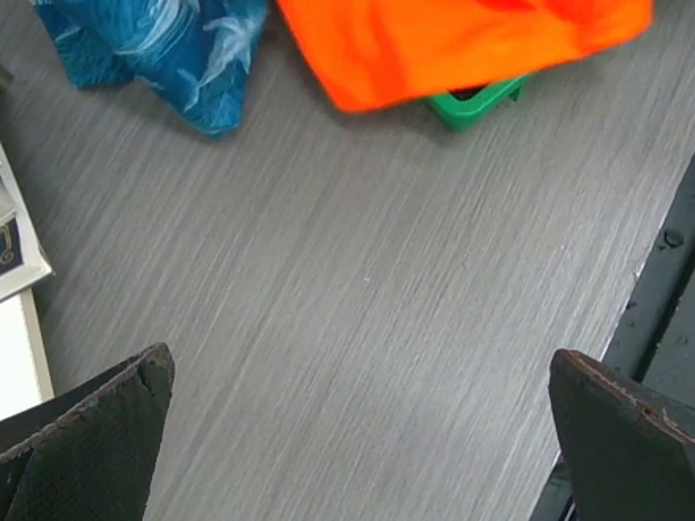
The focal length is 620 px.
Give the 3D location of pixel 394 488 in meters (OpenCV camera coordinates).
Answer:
(0.033, 0.156, 0.420)

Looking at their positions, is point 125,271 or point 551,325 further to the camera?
point 125,271

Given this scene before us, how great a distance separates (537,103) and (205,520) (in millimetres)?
389

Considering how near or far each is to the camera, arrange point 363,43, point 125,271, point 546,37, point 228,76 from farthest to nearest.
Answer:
1. point 125,271
2. point 228,76
3. point 363,43
4. point 546,37

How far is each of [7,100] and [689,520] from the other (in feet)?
1.878

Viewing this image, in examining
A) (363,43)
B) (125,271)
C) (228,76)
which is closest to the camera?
(363,43)

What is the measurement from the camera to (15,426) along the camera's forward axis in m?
0.097

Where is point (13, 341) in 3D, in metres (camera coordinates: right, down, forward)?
(-0.214, 0.052, 0.407)

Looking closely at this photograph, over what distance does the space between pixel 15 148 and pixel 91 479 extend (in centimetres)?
48.1

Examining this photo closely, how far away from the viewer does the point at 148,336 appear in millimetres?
464

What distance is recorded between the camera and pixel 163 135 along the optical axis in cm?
50.0

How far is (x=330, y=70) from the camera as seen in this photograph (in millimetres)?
433

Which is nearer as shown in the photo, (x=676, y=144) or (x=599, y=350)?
(x=599, y=350)

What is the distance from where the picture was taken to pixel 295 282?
46.0cm

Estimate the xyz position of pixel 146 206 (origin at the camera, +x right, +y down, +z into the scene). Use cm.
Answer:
(-15.4, -4.1, 48.8)

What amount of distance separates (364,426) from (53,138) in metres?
0.336

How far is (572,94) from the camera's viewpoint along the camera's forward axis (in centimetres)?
46.9

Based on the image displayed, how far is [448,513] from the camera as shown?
1.352 ft

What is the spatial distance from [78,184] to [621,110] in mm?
423

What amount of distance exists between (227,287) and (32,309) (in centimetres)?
12.9

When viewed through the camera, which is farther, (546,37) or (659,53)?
(659,53)

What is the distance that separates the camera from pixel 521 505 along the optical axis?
40.8 centimetres

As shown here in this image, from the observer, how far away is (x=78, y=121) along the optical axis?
1.679ft
